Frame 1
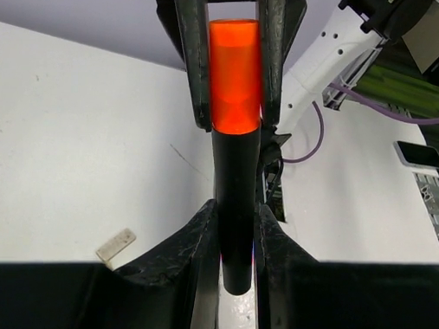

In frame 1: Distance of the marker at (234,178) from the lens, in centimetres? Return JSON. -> {"value_cm": 12}
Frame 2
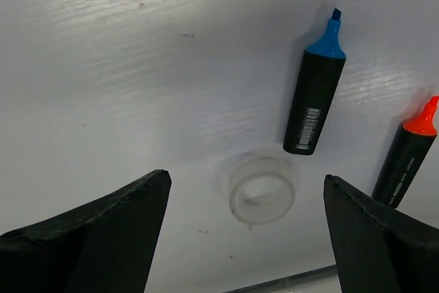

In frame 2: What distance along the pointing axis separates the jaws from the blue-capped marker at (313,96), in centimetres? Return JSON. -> {"value_cm": 7}
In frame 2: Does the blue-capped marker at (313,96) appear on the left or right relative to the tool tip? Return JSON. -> {"value": "right"}
